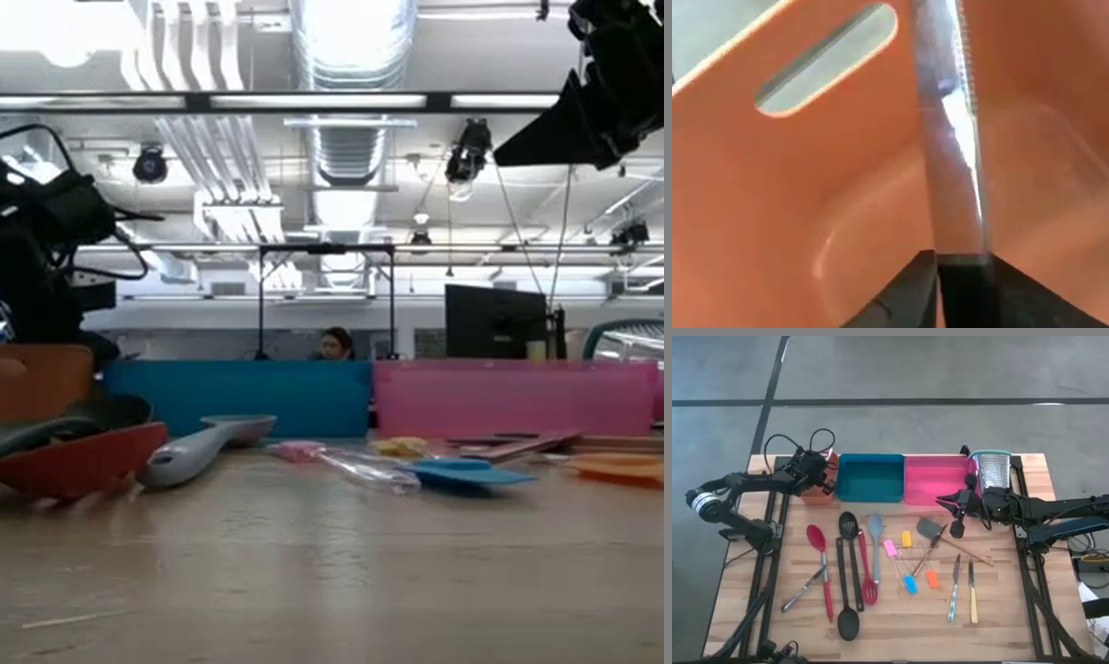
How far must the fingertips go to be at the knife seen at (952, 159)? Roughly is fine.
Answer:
Roughly 37 mm.
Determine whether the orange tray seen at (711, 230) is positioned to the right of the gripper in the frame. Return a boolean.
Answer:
false
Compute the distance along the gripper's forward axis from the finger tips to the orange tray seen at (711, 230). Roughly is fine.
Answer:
Estimated 18 mm.
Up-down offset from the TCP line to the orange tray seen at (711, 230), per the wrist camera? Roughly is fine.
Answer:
Moving 3 mm up aligns it.
